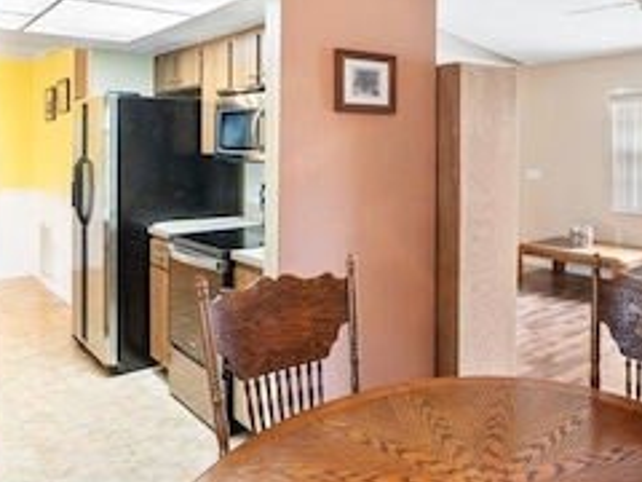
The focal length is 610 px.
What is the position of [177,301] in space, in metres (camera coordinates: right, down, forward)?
(-0.71, 0.28, 3.84)

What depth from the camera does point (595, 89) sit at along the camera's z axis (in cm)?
586

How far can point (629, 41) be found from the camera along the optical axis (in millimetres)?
5012

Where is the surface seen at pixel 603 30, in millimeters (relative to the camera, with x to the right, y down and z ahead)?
(2501, -1853, 4774)

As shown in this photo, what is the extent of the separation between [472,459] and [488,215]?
184 cm

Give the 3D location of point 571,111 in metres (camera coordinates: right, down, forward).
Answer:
(2.77, -1.43, 6.16)

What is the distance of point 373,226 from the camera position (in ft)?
9.52

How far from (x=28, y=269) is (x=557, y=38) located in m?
5.88

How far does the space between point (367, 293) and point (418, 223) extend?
423mm

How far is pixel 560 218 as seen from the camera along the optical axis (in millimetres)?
6488

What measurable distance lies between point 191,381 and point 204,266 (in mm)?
600

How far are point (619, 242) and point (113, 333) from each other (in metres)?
4.57

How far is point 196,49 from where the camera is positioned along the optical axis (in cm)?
474

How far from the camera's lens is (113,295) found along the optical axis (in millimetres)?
4331

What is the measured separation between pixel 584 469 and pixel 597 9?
4049 mm

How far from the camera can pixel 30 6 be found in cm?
391

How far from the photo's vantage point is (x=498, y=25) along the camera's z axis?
5.18 m

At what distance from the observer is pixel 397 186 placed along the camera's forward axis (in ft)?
9.65
